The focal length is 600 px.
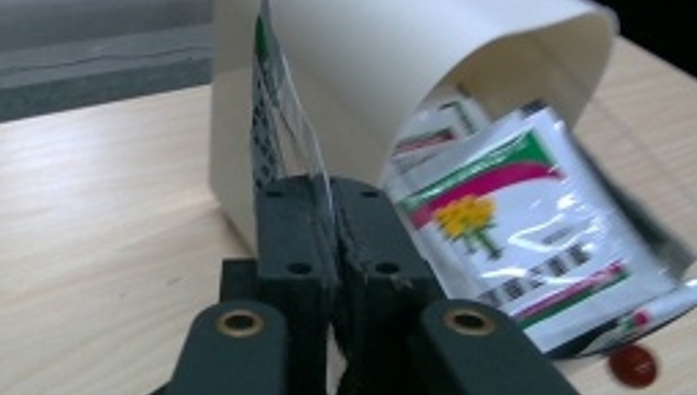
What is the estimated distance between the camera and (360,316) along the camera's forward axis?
83 mm

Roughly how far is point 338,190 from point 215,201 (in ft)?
1.074

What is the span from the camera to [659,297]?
0.744 feet

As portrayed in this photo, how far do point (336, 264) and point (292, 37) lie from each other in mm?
194

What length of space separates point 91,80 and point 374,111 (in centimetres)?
151.3

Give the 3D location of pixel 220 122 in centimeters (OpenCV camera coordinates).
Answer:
(-7.9, -4.6, 35.8)

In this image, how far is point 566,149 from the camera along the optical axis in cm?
24.1

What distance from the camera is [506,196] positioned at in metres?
0.236

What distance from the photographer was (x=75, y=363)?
0.317 metres

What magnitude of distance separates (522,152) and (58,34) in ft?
5.830

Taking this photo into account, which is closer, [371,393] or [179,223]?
[371,393]

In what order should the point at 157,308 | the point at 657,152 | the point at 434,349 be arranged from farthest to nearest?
the point at 657,152, the point at 157,308, the point at 434,349

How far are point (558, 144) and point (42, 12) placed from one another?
1910 millimetres

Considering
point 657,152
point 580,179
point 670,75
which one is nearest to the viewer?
point 580,179

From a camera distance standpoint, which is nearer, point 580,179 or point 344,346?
point 344,346

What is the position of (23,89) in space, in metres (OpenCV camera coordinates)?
(-0.853, -0.285, 1.458)

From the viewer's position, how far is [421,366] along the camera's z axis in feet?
0.247

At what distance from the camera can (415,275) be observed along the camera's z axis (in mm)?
83

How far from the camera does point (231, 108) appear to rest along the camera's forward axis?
0.336 meters

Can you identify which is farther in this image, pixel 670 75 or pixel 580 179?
pixel 670 75

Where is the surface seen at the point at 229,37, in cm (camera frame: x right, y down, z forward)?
(-6.5, -8.7, 31.5)

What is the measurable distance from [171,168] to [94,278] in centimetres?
11.7

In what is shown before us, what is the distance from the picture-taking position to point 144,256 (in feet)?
1.249
